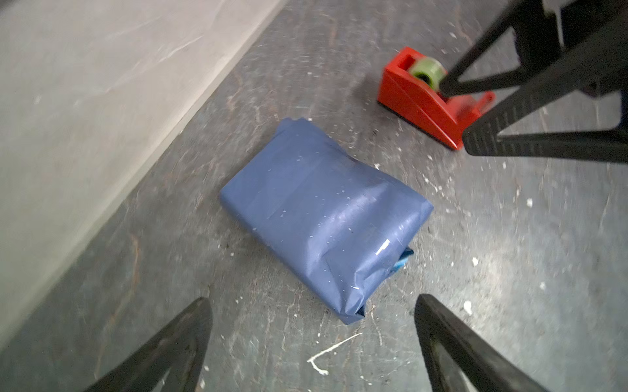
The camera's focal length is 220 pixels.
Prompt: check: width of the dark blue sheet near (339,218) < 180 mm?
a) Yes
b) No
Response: a

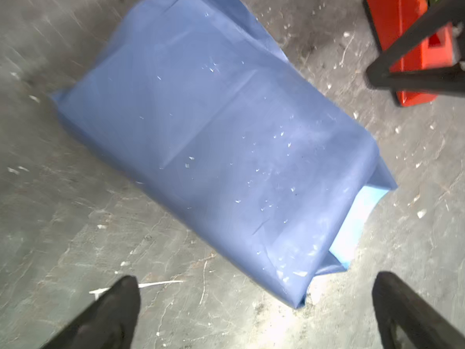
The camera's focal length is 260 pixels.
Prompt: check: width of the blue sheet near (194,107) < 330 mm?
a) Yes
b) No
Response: a

